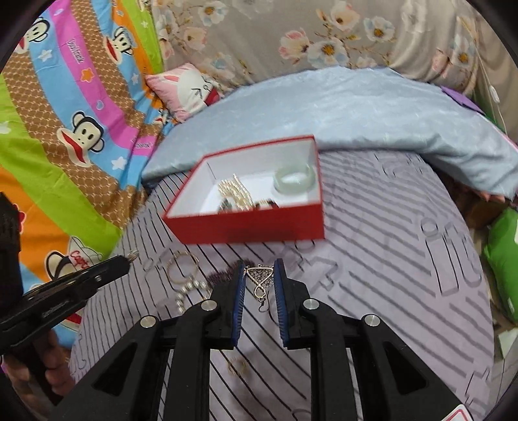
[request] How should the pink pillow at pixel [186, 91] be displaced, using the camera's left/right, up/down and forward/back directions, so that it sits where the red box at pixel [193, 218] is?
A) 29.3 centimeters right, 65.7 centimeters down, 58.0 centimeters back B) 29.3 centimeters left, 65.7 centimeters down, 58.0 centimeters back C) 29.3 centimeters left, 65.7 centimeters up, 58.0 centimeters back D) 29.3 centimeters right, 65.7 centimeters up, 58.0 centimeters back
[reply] A
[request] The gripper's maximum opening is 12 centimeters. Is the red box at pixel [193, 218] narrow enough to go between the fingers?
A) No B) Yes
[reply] A
